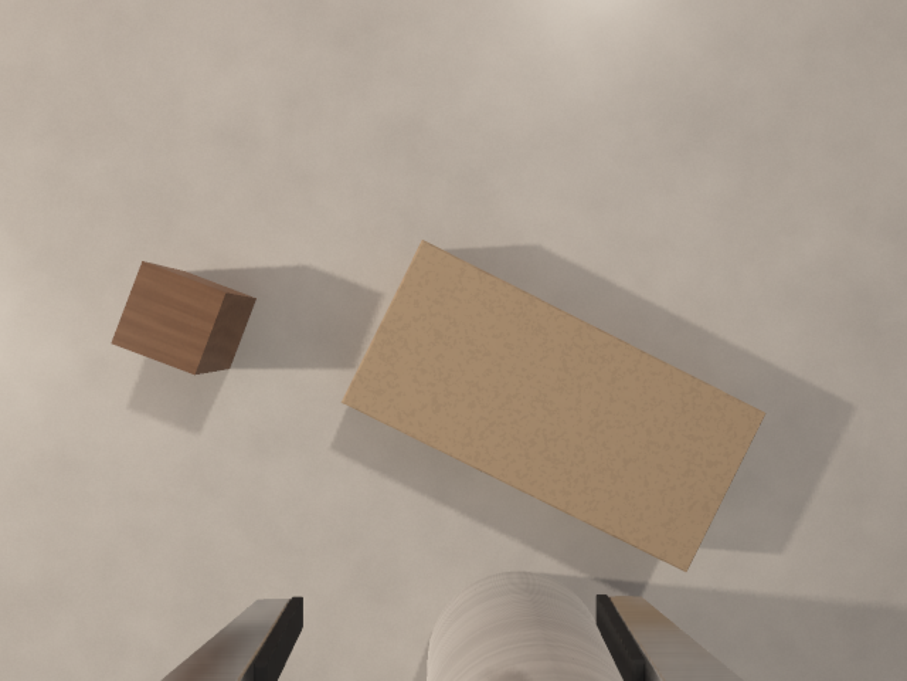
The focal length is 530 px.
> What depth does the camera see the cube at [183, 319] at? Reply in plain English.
The range from the camera to the cube at [183, 319] is 7.3 inches.
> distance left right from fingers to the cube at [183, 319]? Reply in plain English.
The left-right offset of the cube at [183, 319] with respect to the end effector is 3.7 inches to the left.
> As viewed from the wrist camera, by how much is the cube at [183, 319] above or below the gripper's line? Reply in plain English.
The gripper's vertical error to the cube at [183, 319], expressed in its own frame, is 2.4 inches up.
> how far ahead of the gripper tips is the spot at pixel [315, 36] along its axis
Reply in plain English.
Projected onto the approach axis, the distance from the fingertips to the spot at pixel [315, 36] comes to 4.5 inches.
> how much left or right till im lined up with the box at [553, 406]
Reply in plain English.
The arm's lateral step to align the jaws with the box at [553, 406] is 1.5 inches to the right.
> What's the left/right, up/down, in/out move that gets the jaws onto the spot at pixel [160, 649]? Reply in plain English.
The three-part move needed to put the fingertips on the spot at pixel [160, 649] is 4.7 inches to the left, 3.0 inches down and 4.2 inches forward.
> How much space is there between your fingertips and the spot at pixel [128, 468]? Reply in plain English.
The straight-line distance between the gripper tips and the spot at pixel [128, 468] is 6.7 inches.
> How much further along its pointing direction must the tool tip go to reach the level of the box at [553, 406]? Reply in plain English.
The box at [553, 406] lies ahead of the gripper tips, along the gripper axis, by 3.4 inches.
